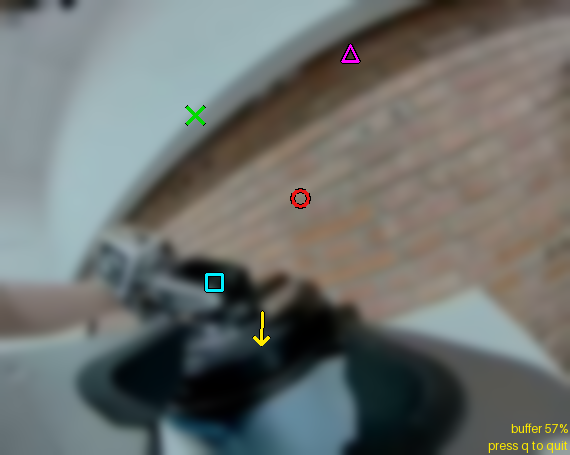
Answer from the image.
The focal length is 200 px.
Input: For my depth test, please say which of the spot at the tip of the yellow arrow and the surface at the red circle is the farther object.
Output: The surface at the red circle
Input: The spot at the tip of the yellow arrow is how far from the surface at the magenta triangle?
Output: 64.3cm
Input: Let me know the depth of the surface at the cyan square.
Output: 23.4cm
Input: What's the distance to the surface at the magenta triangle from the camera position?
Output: 41.9cm
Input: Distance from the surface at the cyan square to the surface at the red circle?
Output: 34.1cm
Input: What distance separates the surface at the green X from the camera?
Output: 44.3cm
